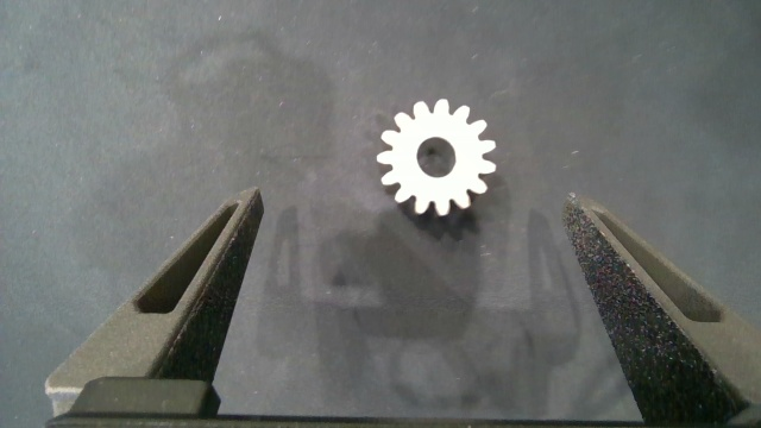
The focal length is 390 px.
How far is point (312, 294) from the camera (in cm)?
16.3
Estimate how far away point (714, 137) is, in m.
0.166
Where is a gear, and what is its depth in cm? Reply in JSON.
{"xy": [442, 125], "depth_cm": 14.1}
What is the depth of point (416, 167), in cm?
14.0
